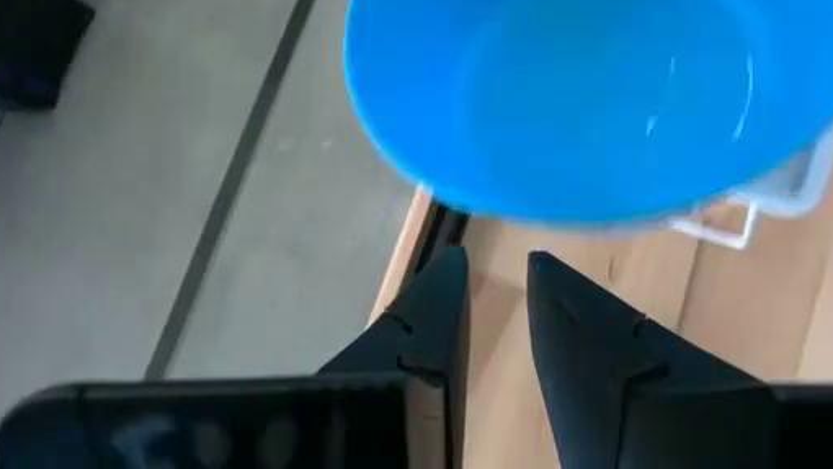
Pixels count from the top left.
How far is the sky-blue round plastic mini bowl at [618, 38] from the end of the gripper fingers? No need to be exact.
3 in
